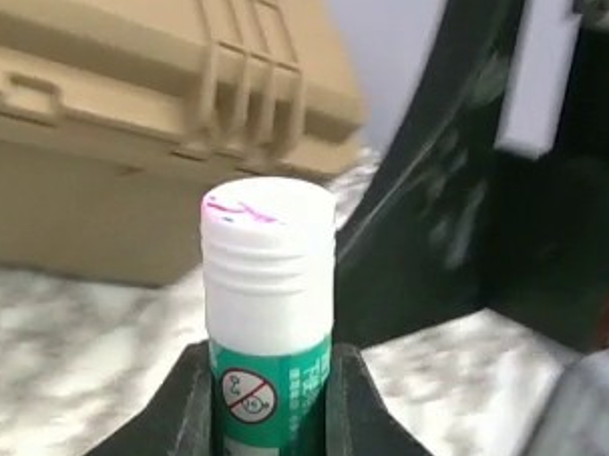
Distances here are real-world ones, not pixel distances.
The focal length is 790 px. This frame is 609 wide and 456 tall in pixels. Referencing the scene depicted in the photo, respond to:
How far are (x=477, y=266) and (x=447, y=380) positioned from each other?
1.686 ft

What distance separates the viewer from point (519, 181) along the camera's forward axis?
0.216 metres

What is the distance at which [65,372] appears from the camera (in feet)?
1.595

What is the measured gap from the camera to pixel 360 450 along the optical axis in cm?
9.2

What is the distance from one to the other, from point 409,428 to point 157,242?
28.2 centimetres

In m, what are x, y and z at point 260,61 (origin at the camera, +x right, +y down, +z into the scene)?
(-0.022, -0.083, 0.398)

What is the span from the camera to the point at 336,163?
0.448 meters

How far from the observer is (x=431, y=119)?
0.655 ft

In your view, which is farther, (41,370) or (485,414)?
(485,414)

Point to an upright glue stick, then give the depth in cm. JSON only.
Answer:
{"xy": [270, 278], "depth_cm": 11.0}

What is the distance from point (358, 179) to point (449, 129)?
2.043ft

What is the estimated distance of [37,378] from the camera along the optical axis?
1.552ft

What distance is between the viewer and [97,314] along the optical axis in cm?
52.6

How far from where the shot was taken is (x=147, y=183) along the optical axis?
43.8cm

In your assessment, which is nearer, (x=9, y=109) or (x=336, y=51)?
(x=9, y=109)

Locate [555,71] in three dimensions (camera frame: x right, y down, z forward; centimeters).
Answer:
(24.5, -15.2, 77.0)

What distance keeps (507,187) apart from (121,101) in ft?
0.684

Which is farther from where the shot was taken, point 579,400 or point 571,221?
point 579,400
